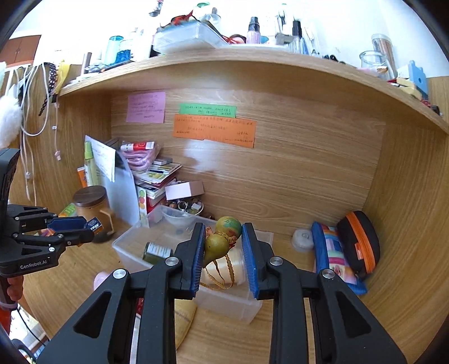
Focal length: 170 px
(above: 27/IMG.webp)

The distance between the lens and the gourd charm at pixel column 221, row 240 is 0.11 meters.
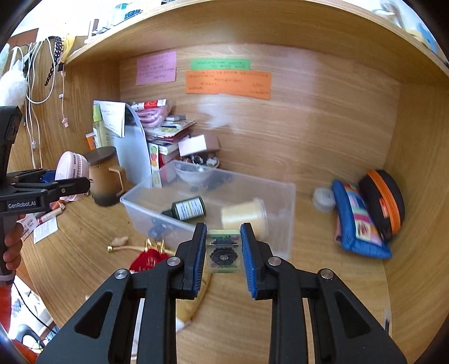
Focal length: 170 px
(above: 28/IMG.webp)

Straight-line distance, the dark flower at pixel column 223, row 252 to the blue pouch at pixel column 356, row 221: 0.26 meters.
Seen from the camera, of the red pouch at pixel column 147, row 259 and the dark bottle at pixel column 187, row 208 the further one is the dark bottle.
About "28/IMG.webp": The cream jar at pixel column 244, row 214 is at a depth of 0.25 meters.
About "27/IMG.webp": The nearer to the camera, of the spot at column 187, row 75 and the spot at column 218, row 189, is the spot at column 187, row 75.
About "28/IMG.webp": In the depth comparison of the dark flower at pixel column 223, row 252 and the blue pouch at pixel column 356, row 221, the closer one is the dark flower.
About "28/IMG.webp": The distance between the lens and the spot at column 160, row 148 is 0.37 meters.
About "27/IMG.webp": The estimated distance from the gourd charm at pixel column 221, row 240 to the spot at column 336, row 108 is 0.36 meters.
